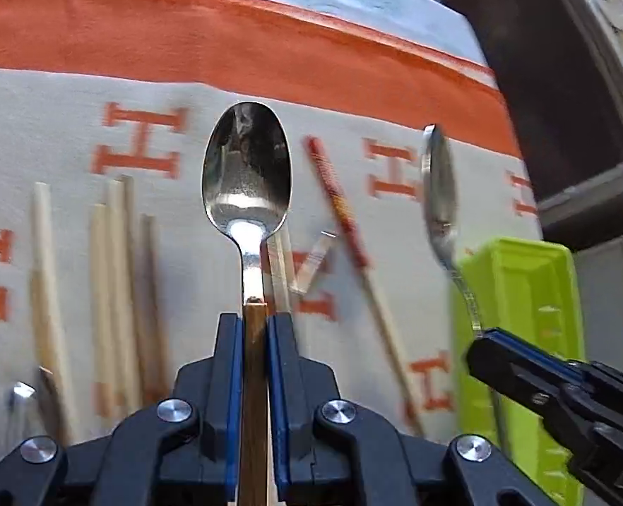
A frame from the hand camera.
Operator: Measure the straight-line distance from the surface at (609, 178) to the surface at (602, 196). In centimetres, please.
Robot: It comes to 3.3 centimetres.
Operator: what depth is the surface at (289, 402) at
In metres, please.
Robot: 0.083 metres or so.
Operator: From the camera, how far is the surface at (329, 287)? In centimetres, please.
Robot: I'd say 25.1 centimetres.
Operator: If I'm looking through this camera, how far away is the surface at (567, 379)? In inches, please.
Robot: It's 5.7 inches away.
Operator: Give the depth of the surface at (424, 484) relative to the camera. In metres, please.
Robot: The depth is 0.069 metres.
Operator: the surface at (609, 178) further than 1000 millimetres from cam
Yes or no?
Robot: No.
